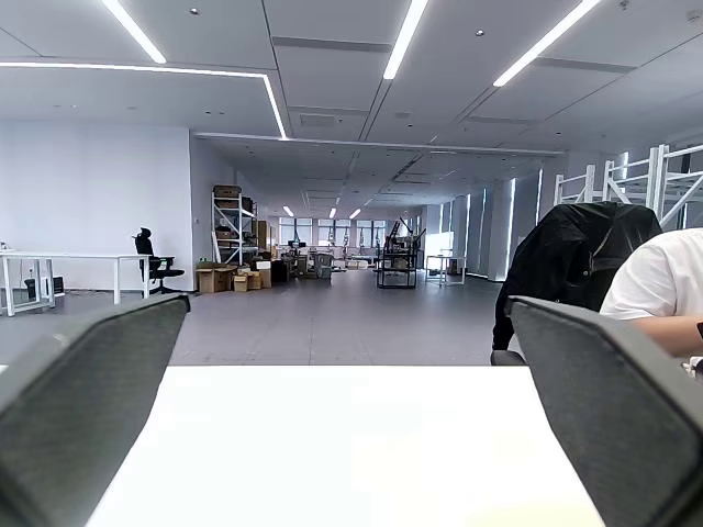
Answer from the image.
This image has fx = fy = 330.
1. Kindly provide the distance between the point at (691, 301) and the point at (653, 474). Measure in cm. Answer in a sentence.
The point at (653, 474) lies at a distance from the point at (691, 301) of about 94.4 centimetres.
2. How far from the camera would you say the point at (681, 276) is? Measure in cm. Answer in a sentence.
As far as I can tell, the point at (681, 276) is 71.2 centimetres from the camera.
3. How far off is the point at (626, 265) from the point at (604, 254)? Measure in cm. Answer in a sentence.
The point at (626, 265) lies at a distance from the point at (604, 254) of about 28.4 centimetres.
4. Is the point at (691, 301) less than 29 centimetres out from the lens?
No
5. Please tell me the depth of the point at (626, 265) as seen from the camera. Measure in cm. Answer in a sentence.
The z-distance from the camera to the point at (626, 265) is 78.7 centimetres.
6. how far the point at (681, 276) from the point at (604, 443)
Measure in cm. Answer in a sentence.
From the point at (681, 276) to the point at (604, 443) it is 93.4 centimetres.
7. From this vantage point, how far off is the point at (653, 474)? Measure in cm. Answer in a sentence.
In camera coordinates, the point at (653, 474) has a depth of 5.0 centimetres.
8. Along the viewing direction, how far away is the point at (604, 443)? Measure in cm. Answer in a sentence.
The camera is separated from the point at (604, 443) by 6.1 centimetres.
